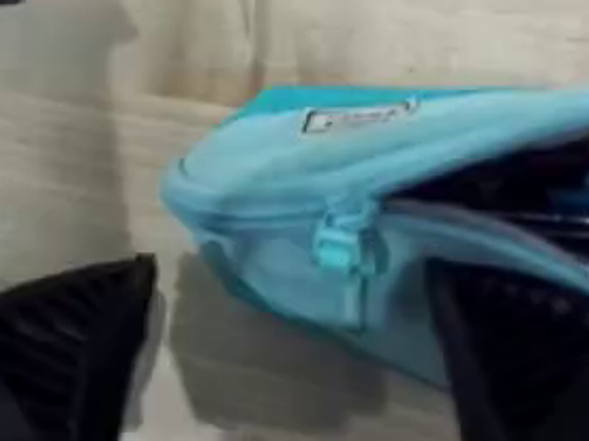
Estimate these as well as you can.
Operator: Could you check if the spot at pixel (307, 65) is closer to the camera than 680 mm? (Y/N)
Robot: Y.
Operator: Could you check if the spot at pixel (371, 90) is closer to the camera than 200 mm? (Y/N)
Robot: N.
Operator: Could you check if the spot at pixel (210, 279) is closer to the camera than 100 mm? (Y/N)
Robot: N.
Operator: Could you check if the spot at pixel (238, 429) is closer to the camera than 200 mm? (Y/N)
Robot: N.
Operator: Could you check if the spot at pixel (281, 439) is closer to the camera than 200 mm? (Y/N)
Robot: N.
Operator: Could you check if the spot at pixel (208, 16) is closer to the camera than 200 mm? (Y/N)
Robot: N.
